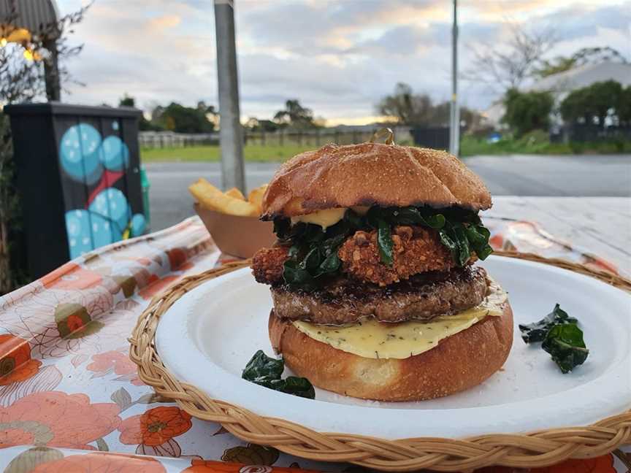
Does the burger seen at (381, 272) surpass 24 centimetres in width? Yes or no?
no
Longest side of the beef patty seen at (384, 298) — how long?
10.3 centimetres
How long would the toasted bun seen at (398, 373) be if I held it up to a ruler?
10.1 centimetres
